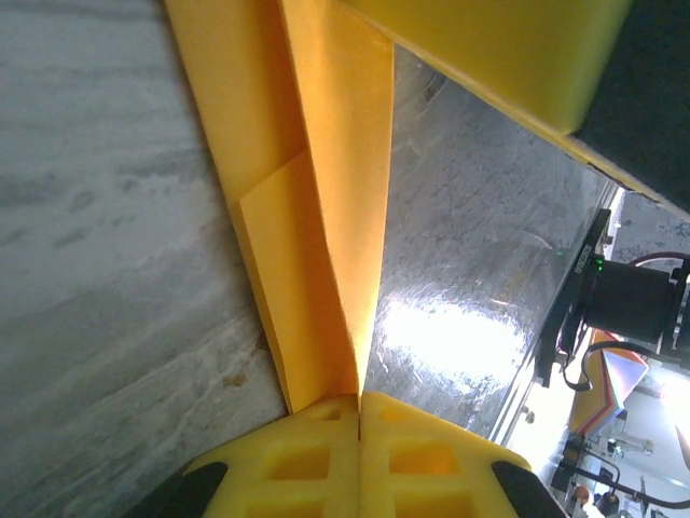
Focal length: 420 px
the spot at x=218, y=448 depth value (m) = 0.068
the layers at x=323, y=217 or the spot at x=473, y=341 in front = layers at x=323, y=217
the spot at x=267, y=250 distance to camera (m) = 0.066
straight-line distance the spot at x=102, y=464 to the layers at x=323, y=217 (m) = 0.047
